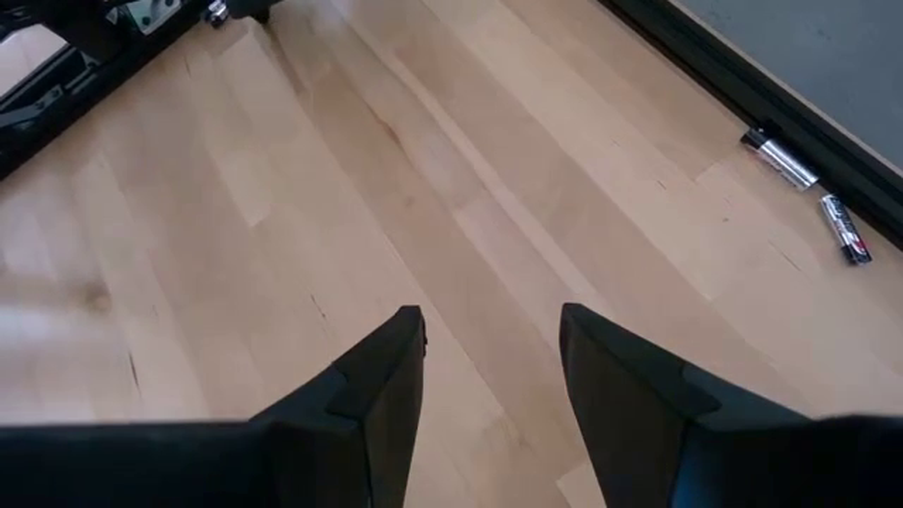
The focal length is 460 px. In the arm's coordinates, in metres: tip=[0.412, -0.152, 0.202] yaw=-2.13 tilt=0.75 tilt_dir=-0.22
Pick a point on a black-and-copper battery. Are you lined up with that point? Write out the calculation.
Black-and-copper battery: at (854, 249)
Going straight down, the gripper lands at: (559, 382)
Offset right in the picture ≈ 0.172 m
Offset up in the picture ≈ 0.071 m
Picture right, in the arm's axes = (cos(yaw), sin(yaw)) = (cos(-2.13), sin(-2.13)) = (-0.531, -0.848)
Picture up, in the arm's axes = (-sin(yaw), cos(yaw)) = (0.848, -0.531)
Move = offset right * picture right + offset up * picture up = 0.172 * (-0.531, -0.848) + 0.071 * (0.848, -0.531) = (-0.031, -0.184) m
New position = tip + move = (0.412, -0.152) + (-0.031, -0.184) = (0.381, -0.336) m
Distance to move = sqrt((-0.031)^2 + (-0.184)^2) = 0.187 m
Lined up (within 0.02 m)? 0.187 >= 0.02, so no
